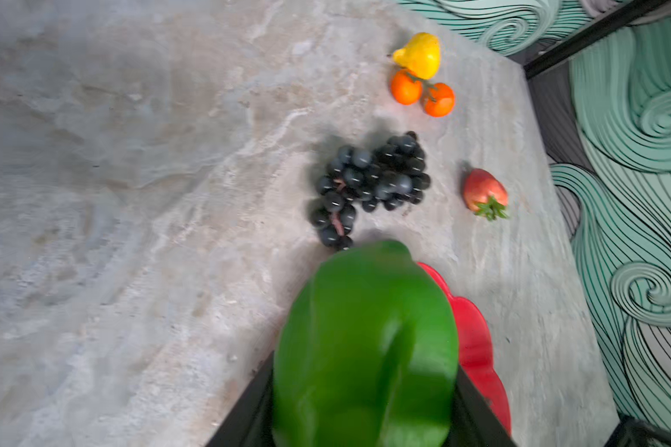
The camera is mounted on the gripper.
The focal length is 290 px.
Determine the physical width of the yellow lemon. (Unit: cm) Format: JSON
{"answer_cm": 5.1}

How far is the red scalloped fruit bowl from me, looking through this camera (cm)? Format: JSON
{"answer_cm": 31.0}

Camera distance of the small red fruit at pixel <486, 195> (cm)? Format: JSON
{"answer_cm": 39.4}

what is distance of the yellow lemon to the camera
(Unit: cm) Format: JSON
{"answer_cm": 38.5}

